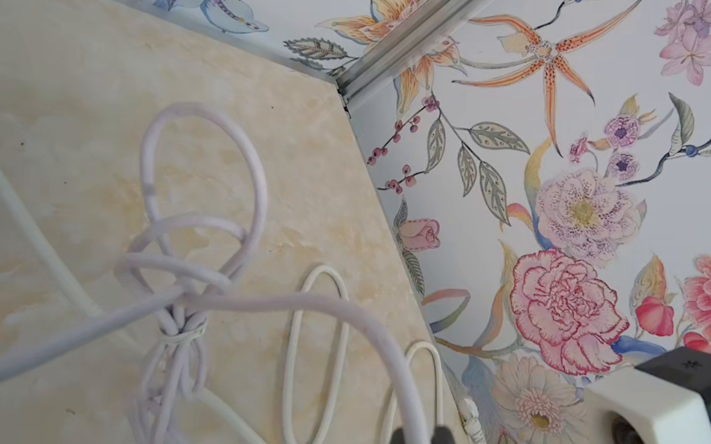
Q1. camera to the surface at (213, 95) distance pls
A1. Roughly 0.45 meters.

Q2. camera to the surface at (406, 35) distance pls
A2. Roughly 0.63 meters.

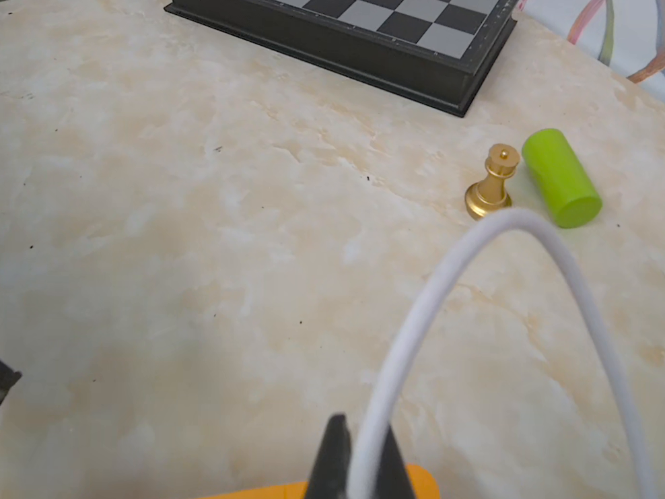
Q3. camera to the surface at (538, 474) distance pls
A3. Roughly 0.21 meters.

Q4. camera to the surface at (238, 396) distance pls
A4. Roughly 0.23 meters.

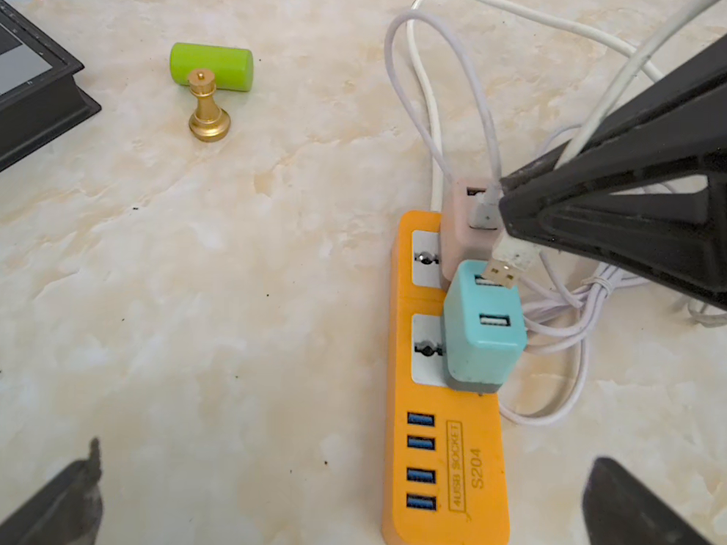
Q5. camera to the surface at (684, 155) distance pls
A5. Roughly 0.12 meters.

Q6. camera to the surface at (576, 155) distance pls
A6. Roughly 0.15 meters.

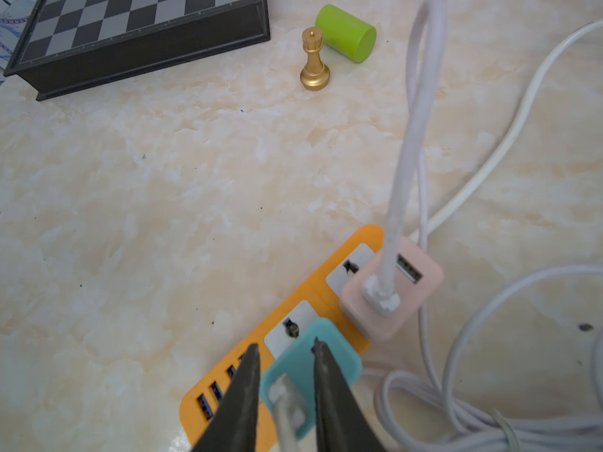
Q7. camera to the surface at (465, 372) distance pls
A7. Roughly 0.16 meters.

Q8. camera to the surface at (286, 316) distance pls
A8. Roughly 0.15 meters.

